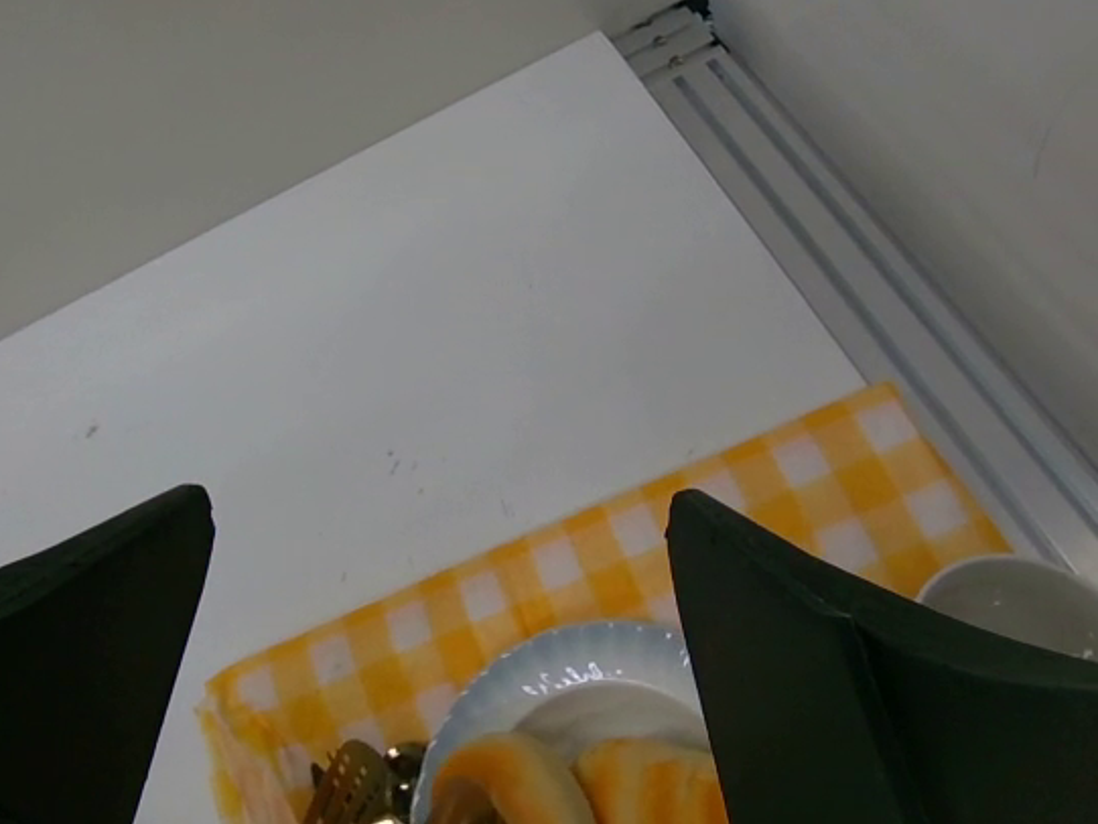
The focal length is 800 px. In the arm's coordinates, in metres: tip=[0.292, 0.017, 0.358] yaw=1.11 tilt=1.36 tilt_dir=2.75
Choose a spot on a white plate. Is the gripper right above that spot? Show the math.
White plate: at (581, 684)
Spot straight below the gripper: (651, 705)
Error right in the image: about -0.035 m
Error up in the image: about 0.010 m
Image right, in the arm's axes = (cos(yaw), sin(yaw)) = (cos(1.11), sin(1.11)) = (0.445, 0.896)
Image up, in the arm's axes = (-sin(yaw), cos(yaw)) = (-0.896, 0.445)
Move = error right * image right + error up * image up = -0.035 * (0.445, 0.896) + 0.010 * (-0.896, 0.445) = (-0.025, -0.027) m
Target = tip + move = (0.292, 0.017) + (-0.025, -0.027) = (0.267, -0.010) m
Length of the move = sqrt((-0.025)^2 + (-0.027)^2) = 0.037 m
Lined up (within 0.02 m)? 0.037 >= 0.02, so no
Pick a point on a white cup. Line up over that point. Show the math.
White cup: at (1027, 601)
Spot straight below the gripper: (651, 705)
Error right in the image: about 0.173 m
Error up in the image: about 0.032 m
Image right, in the arm's axes = (cos(yaw), sin(yaw)) = (cos(1.11), sin(1.11)) = (0.445, 0.896)
Image up, in the arm's axes = (-sin(yaw), cos(yaw)) = (-0.896, 0.445)
Move = error right * image right + error up * image up = 0.173 * (0.445, 0.896) + 0.032 * (-0.896, 0.445) = (0.048, 0.169) m
Target = tip + move = (0.292, 0.017) + (0.048, 0.169) = (0.340, 0.186) m
Length of the move = sqrt(0.048^2 + 0.169^2) = 0.176 m
Lined up before the move (within 0.02 m)? 0.176 >= 0.02, so no
